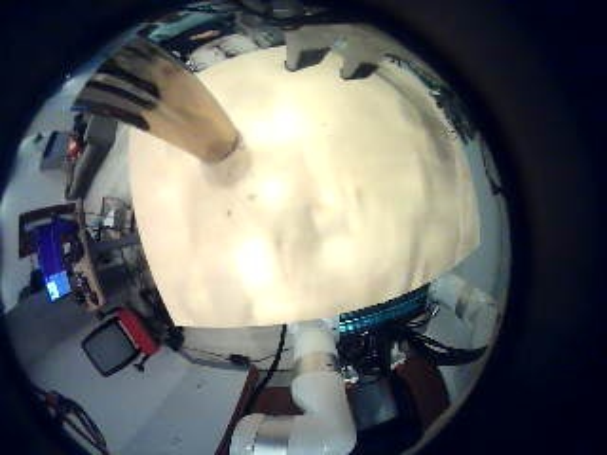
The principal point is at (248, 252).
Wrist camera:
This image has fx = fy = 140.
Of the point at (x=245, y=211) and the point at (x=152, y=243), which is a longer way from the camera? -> My answer is the point at (x=152, y=243).
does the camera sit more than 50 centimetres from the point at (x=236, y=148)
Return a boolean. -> False
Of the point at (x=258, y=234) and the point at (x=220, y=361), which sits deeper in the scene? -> My answer is the point at (x=220, y=361).
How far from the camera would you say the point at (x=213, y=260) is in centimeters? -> Roughly 31.7 centimetres from the viewpoint.
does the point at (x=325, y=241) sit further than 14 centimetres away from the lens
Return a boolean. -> True
